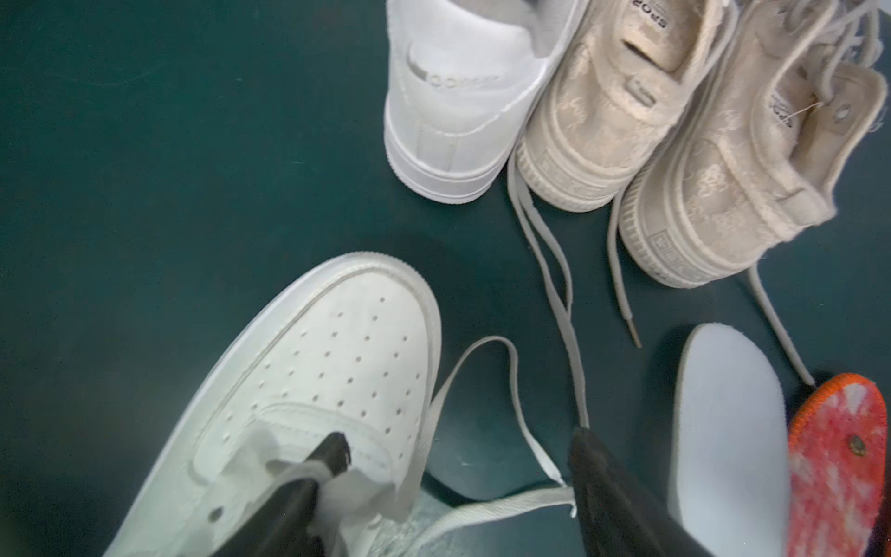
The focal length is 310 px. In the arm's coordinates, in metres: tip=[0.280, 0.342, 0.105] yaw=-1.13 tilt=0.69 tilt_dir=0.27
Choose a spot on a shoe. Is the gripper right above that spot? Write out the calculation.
Shoe: pixel (474, 53)
Going straight down, the gripper lands at: (428, 403)
Gap right in the picture: about 0.004 m
Gap up in the picture: about 0.118 m
Picture right, in the arm's axes = (cos(yaw), sin(yaw)) = (cos(-1.13), sin(-1.13)) = (0.427, -0.904)
Picture up, in the arm's axes = (-sin(yaw), cos(yaw)) = (0.904, 0.427)
Move = gap right * picture right + gap up * picture up = 0.004 * (0.427, -0.904) + 0.118 * (0.904, 0.427) = (0.108, 0.047) m
New position = tip + move = (0.280, 0.342) + (0.108, 0.047) = (0.388, 0.389) m
Length of the move = sqrt(0.108^2 + 0.047^2) = 0.118 m
Lined up (within 0.02 m)? 0.118 >= 0.02, so no
